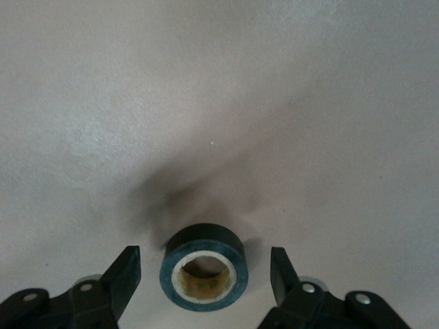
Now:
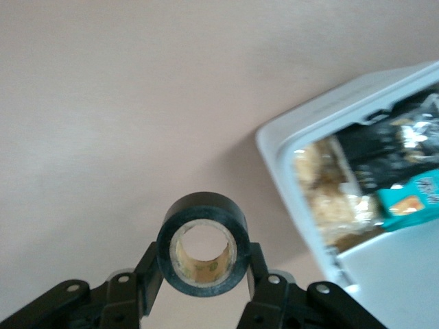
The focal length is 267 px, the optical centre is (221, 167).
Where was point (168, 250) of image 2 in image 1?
moved
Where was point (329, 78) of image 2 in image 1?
out of view
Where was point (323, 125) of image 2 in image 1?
out of view
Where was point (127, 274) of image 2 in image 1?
on the gripper
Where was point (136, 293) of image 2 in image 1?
on the gripper
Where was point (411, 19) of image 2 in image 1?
out of view
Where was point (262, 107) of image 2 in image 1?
out of view
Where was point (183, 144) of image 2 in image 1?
out of view
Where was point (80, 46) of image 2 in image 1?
out of view
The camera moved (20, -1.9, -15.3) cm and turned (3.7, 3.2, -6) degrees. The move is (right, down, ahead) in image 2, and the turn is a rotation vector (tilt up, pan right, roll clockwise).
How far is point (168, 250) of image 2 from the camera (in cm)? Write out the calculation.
Same point in image 1: it moved, so can't triangulate
Estimated depth ≈ 13.6 cm
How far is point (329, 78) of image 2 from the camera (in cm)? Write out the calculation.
Same point in image 1: out of view, so can't triangulate
Estimated depth ≈ 28.1 cm
